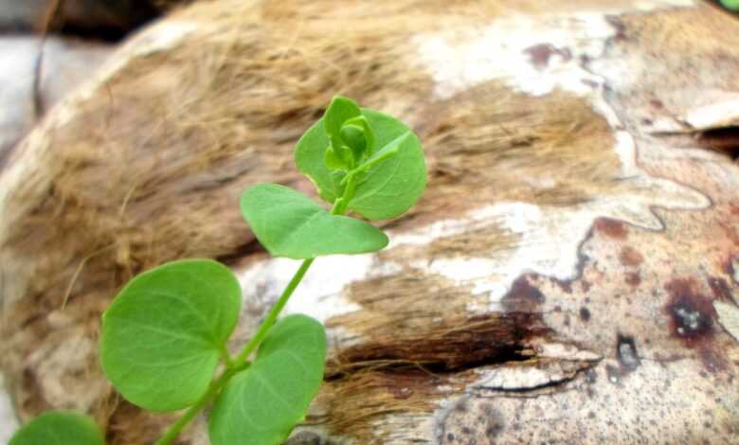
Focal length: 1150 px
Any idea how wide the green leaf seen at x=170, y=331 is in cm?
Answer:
2.4 cm
